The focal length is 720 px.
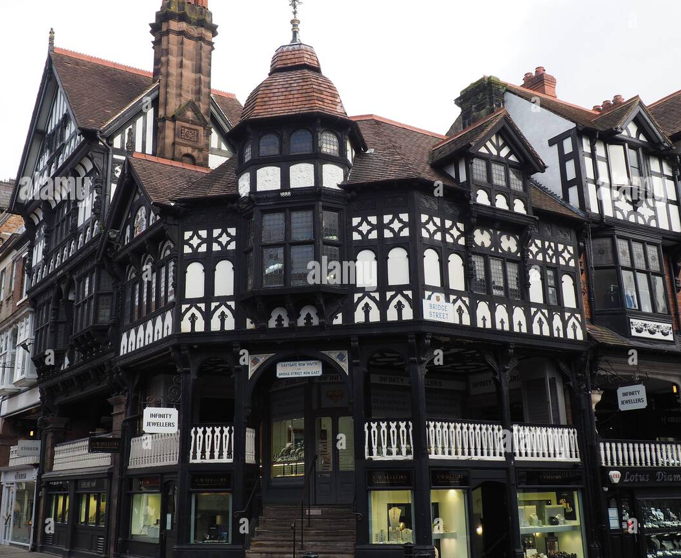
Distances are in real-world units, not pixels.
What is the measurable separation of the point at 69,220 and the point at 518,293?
641 inches

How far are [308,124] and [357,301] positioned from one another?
445cm

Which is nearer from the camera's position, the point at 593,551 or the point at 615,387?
the point at 593,551

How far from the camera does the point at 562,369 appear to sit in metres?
18.1

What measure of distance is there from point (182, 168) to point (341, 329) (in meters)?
8.47

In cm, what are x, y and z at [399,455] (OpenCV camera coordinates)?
(129, 384, 1547)

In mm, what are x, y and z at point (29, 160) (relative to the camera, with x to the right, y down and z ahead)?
(-13112, -4990, 30382)

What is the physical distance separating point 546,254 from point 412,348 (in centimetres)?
523

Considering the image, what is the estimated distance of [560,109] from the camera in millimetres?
22798

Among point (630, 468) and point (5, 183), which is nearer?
point (630, 468)

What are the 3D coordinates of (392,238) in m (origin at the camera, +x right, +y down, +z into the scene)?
(1.22, -0.94, 16.65)

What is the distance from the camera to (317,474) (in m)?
17.6

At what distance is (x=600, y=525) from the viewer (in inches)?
670

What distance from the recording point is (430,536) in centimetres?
1474

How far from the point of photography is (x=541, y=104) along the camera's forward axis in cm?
2244

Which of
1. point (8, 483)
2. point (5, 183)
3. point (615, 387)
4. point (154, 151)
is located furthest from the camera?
point (5, 183)

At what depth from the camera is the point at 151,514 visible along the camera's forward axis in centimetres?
1811

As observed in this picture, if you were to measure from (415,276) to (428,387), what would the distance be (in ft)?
16.2

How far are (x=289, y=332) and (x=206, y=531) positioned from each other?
16.1 feet

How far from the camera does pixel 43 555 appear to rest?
75.2 ft

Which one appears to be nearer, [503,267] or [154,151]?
[503,267]

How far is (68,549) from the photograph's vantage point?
2177 centimetres

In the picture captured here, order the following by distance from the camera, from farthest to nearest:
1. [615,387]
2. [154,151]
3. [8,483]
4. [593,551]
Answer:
[8,483] → [154,151] → [615,387] → [593,551]
